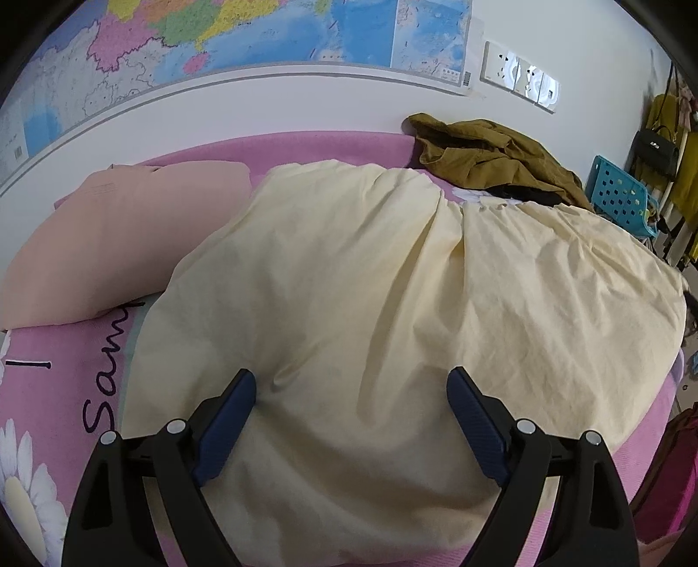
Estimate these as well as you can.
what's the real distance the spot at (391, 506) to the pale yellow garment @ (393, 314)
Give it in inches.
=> About 3.4 in
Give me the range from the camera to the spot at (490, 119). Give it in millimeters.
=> About 378 mm
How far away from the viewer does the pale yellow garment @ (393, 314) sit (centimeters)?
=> About 12.3 cm
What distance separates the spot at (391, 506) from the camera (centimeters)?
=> About 8.4 cm
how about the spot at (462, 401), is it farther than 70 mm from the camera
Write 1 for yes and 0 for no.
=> 1
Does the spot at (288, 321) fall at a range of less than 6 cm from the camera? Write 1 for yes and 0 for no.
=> 0
